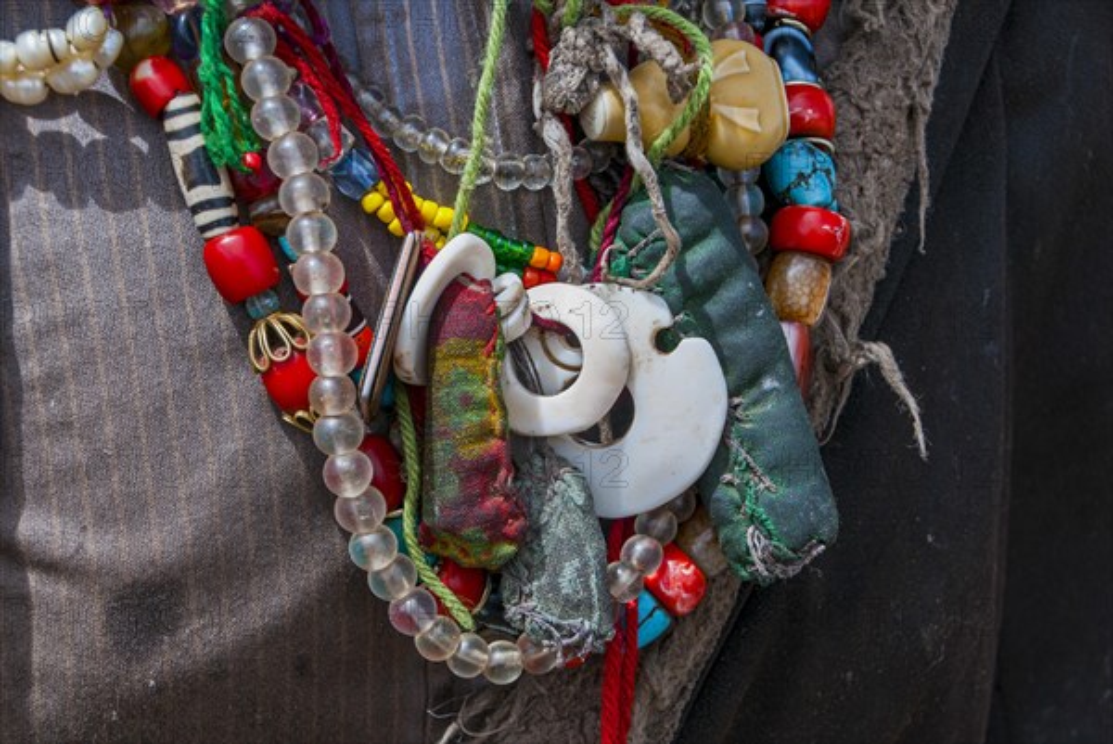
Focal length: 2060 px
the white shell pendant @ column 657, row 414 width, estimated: 3 cm
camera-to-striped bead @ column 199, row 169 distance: 37 cm
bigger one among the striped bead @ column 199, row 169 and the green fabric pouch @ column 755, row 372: the green fabric pouch
